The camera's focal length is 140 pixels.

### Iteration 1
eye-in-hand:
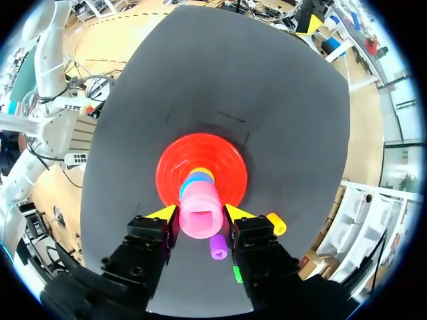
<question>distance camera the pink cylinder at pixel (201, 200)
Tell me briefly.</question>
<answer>The pink cylinder at pixel (201, 200) sits about 4.0 inches away.</answer>

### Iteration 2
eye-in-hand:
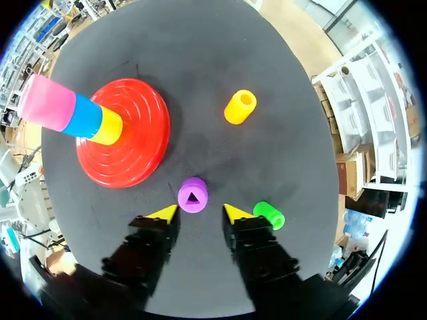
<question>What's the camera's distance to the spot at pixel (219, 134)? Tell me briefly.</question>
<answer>Depth: 7.7 inches.</answer>
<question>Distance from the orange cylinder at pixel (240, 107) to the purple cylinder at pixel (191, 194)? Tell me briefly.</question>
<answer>4.3 inches or so.</answer>
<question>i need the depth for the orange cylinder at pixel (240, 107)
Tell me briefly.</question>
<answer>Depth: 5.8 inches.</answer>

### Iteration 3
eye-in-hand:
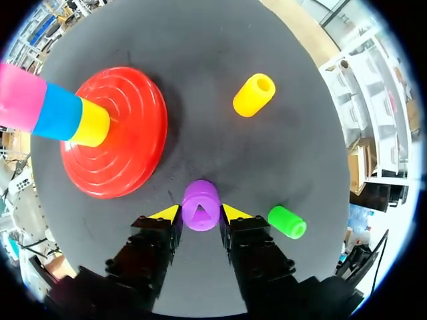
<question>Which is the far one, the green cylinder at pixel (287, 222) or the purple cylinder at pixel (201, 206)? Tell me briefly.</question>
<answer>The green cylinder is farther.</answer>
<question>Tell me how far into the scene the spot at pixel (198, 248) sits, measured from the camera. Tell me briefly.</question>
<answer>The spot at pixel (198, 248) sits about 6.1 inches away.</answer>
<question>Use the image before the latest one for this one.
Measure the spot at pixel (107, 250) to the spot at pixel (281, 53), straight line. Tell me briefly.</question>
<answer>I'd say 21.2 inches.</answer>

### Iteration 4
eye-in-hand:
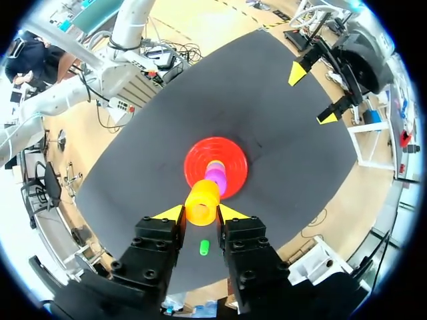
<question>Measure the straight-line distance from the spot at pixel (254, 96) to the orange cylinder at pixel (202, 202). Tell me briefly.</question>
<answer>My estimate is 14.3 inches.</answer>
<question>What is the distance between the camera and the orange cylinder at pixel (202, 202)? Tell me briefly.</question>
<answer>Its depth is about 4.2 inches.</answer>
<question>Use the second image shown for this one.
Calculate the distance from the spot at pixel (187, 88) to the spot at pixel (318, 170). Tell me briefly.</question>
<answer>approx 10.6 inches</answer>
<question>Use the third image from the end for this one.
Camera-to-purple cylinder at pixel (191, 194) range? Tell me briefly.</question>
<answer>That's 5.7 inches.</answer>

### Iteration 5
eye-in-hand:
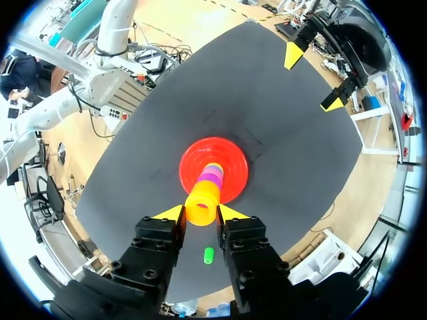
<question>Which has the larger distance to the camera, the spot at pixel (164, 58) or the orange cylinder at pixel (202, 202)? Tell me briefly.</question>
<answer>The more distant is the spot at pixel (164, 58).</answer>

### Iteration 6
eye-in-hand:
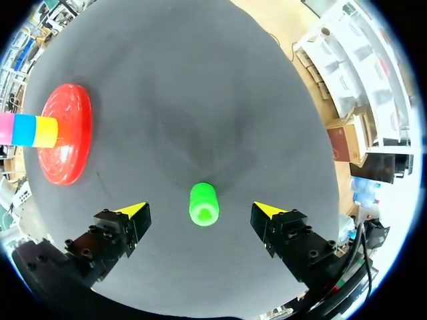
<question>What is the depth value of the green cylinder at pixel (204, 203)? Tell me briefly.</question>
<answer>The depth is 4.2 inches.</answer>
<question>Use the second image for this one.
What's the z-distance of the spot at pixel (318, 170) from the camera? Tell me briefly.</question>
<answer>I'd say 7.8 inches.</answer>
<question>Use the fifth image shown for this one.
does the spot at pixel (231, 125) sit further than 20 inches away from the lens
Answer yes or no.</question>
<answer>No</answer>
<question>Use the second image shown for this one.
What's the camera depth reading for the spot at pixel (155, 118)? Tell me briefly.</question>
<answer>6.6 inches or so.</answer>
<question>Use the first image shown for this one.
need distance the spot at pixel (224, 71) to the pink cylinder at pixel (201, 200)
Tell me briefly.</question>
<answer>Looks like 10.6 inches.</answer>
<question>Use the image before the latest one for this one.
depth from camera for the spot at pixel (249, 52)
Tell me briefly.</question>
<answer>Maybe 12.8 inches.</answer>
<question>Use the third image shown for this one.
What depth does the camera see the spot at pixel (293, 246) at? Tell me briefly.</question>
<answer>Its depth is about 6.4 inches.</answer>
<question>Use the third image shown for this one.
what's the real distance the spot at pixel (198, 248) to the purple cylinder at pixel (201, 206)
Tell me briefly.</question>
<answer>The distance is about 3.9 inches.</answer>
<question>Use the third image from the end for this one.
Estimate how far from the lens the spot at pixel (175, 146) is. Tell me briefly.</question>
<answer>The camera is 15.8 inches from the spot at pixel (175, 146).</answer>
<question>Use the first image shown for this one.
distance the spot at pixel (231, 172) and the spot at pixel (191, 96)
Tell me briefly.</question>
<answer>They're about 6.6 inches apart.</answer>
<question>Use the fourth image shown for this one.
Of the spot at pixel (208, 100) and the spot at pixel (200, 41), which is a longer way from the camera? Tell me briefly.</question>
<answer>I think the spot at pixel (200, 41).</answer>
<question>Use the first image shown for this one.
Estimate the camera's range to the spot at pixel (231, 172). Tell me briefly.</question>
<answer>Maybe 9.4 inches.</answer>
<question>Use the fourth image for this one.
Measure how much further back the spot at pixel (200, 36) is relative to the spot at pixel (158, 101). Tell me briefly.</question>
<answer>by 27.1 inches</answer>
